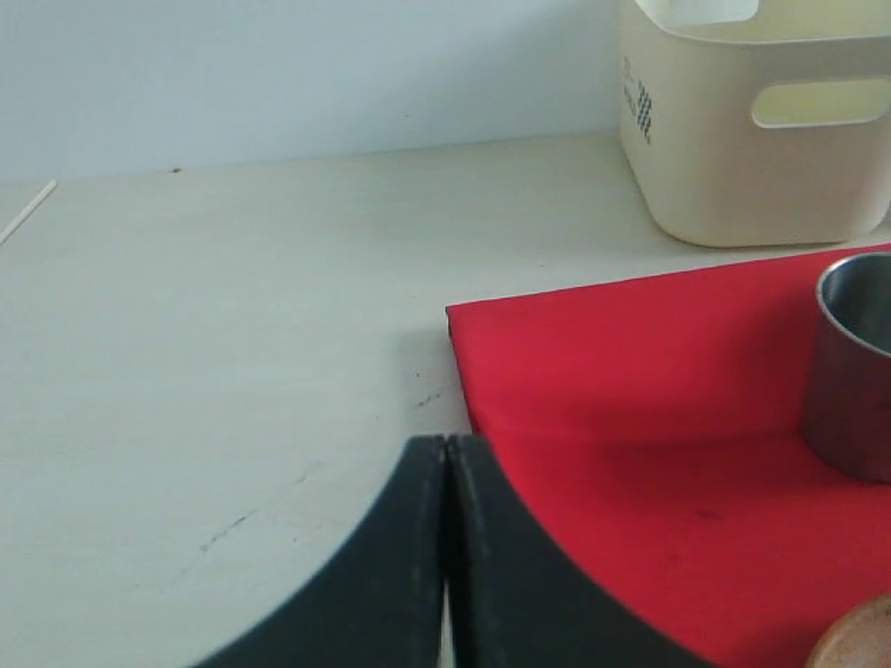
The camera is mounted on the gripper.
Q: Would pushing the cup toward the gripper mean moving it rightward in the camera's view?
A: no
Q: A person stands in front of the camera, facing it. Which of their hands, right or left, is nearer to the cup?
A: left
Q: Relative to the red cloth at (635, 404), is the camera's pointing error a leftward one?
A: yes
